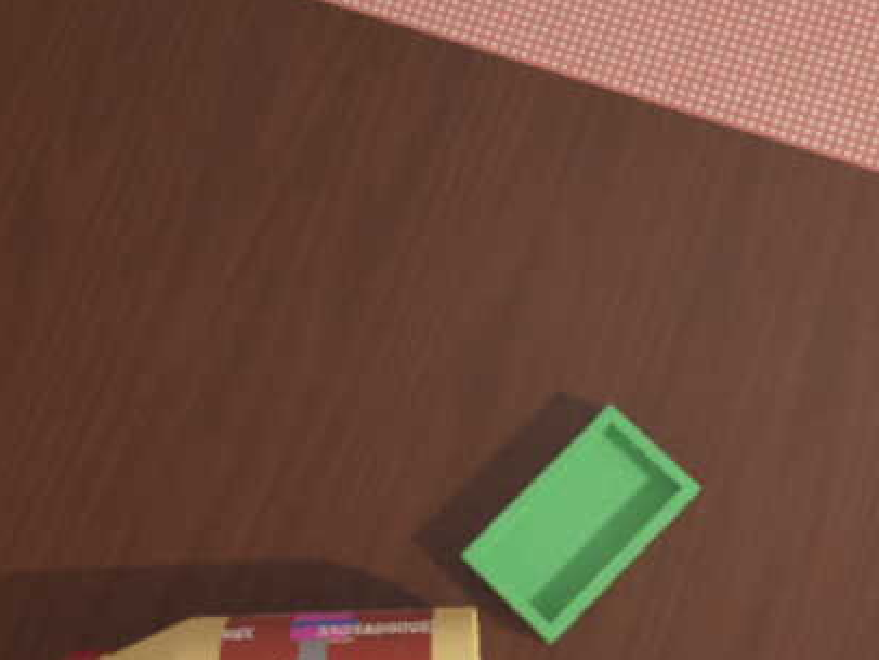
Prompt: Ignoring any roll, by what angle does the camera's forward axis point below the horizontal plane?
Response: 72°

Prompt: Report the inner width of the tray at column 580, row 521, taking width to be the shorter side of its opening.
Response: 3.9 centimetres

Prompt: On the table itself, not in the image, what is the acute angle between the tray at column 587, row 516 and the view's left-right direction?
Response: 45°

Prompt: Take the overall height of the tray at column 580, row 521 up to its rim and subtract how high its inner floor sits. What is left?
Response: 0.8 centimetres

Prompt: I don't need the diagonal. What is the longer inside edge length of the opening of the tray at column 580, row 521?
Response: 7.6 centimetres

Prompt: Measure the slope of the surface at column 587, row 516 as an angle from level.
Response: 0°

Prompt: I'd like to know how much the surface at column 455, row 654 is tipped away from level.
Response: 16°

